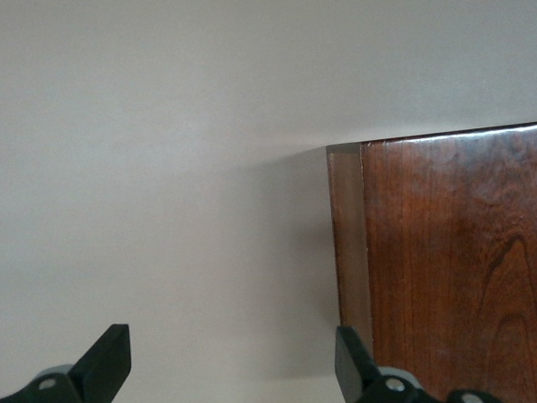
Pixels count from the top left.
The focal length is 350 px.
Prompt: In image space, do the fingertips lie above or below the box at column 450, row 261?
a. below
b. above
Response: a. below

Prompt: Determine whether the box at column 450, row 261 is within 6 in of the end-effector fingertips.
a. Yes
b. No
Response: b. No

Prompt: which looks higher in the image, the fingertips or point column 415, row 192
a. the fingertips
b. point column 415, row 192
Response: b. point column 415, row 192

